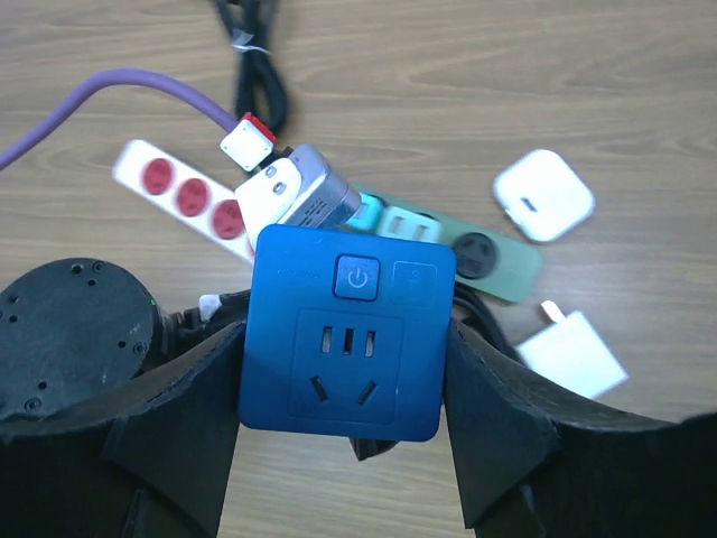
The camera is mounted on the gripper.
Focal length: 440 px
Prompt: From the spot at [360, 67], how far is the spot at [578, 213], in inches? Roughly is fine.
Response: 9 in

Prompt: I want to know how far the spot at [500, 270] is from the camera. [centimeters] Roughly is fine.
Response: 33 cm

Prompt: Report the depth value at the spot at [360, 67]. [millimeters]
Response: 414 mm

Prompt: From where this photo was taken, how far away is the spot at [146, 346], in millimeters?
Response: 154 mm

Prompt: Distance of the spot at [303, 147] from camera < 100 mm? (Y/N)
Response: N

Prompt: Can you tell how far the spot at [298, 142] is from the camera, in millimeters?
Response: 418 mm

